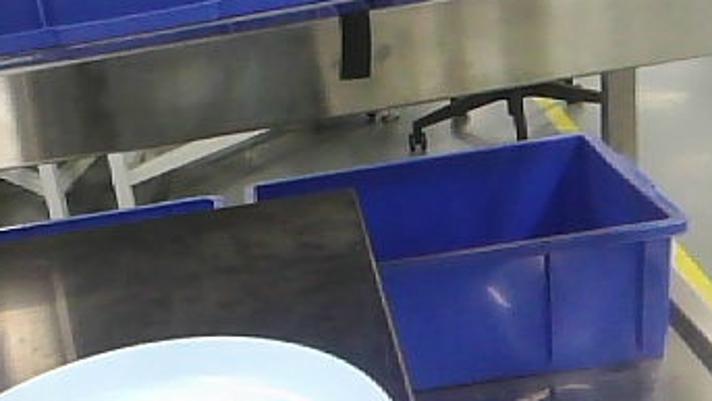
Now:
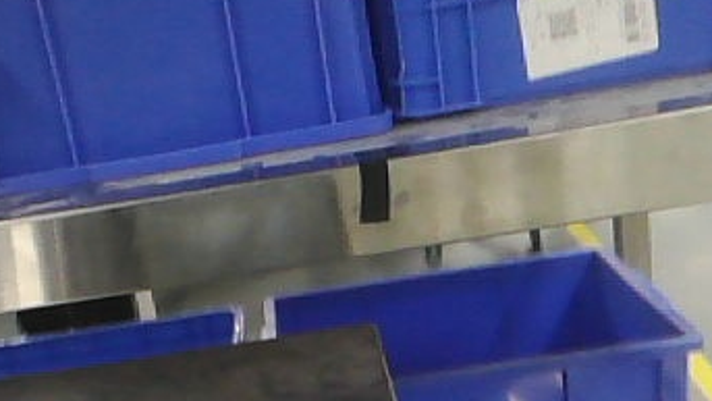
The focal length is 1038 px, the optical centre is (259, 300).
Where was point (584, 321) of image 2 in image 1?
[568, 206]
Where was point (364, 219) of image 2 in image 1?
[344, 75]
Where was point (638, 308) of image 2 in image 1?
[623, 191]
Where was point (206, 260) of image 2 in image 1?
[179, 120]
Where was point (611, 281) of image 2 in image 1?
[597, 165]
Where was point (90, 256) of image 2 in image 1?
[59, 116]
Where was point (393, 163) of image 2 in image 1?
[374, 14]
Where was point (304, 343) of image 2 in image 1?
[281, 208]
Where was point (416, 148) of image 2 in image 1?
out of view
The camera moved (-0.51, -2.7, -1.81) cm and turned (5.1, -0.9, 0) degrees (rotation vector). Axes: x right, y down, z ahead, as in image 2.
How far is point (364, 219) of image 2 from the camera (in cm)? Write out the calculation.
In image 1: (344, 75)
Lens distortion: small
Without the rotation = (344, 75) rotated by (-5.1, 0.9, 0) degrees = (359, 170)
Parallax in y = 170 - 219 = -49 px
Pixels from centre = 170 - 300 = -130 px
Depth = (focal length * move down - pixels from centre * move ahead) / parallax = (1038 * (-2.7) - (-130) * (-1.81)) / (-49) = (-2802.6 - 235.3) / (-49) = -3037.9 / (-49) = 62.0 cm
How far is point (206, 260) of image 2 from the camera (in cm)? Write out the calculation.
In image 1: (179, 120)
Lens distortion: small
Without the rotation = (179, 120) rotated by (-5.1, 0.9, 0) degrees = (196, 214)
Parallax in y = 214 - 260 = -46 px
Pixels from centre = 214 - 300 = -86 px
Depth = (focal length * move down - pixels from centre * move ahead) / parallax = (1038 * (-2.7) - (-86) * (-1.81)) / (-46) = (-2802.6 - 155.66) / (-46) = -2958.26 / (-46) = 64.3 cm
